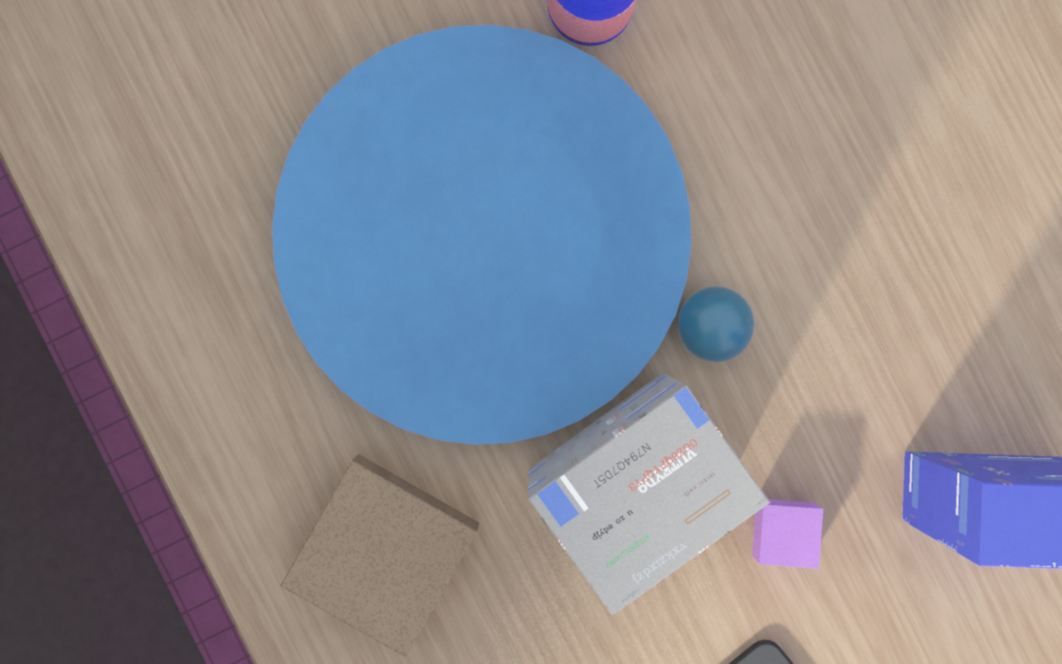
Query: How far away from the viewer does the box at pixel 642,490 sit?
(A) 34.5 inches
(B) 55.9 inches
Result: A
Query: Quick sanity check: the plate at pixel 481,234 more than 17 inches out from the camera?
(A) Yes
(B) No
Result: A
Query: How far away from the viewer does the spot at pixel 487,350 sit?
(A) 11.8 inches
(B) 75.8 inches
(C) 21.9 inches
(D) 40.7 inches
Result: D
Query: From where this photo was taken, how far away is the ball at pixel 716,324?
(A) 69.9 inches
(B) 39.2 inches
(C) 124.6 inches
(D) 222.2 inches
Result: B
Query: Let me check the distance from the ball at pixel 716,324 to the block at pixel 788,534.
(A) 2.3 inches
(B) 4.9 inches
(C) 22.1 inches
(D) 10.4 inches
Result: B
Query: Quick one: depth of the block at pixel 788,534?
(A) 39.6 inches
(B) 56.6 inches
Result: A
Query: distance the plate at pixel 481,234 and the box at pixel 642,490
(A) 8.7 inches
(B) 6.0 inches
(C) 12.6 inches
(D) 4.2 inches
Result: A
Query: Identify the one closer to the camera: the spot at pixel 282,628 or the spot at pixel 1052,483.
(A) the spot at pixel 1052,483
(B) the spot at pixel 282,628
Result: A
